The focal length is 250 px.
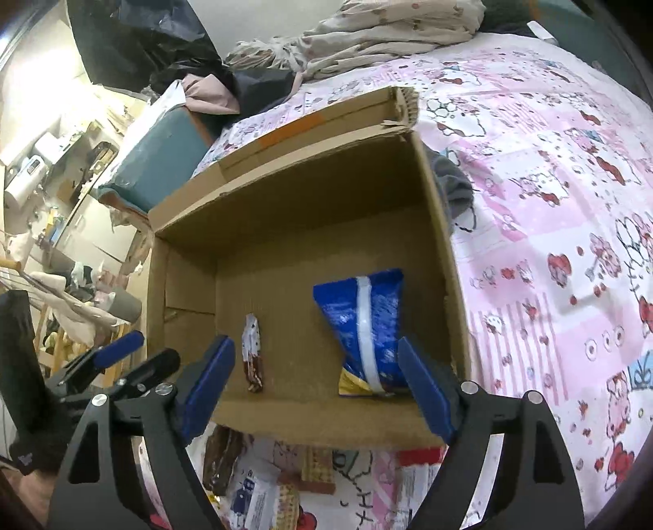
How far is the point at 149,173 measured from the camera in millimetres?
500

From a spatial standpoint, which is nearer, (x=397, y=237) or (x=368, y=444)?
(x=368, y=444)

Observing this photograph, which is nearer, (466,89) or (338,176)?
(338,176)

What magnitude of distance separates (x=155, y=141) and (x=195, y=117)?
25.5 centimetres

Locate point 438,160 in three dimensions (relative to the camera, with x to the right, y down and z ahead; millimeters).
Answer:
(134, -122, 234)

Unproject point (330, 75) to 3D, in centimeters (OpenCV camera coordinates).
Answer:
(4.9, -65.8, 65.5)

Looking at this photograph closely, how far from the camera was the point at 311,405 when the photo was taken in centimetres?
19.8

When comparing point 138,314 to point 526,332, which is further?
point 138,314

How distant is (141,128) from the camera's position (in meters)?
0.682

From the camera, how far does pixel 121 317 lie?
4.290ft

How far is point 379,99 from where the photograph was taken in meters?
0.257

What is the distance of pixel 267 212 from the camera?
0.746 feet

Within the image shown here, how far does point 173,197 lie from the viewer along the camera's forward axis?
281mm

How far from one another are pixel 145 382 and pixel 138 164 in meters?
0.586

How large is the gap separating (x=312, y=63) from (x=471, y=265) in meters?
0.907

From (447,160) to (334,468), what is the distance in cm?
33.6

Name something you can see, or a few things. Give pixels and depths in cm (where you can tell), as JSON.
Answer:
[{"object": "box", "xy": [286, 211], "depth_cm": 22.9}, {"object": "patterned bedsheet", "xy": [551, 162]}, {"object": "blue packet", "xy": [367, 326], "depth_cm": 17.3}, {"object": "slim snack bar", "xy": [253, 353], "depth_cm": 25.5}]

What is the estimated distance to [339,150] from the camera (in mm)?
153
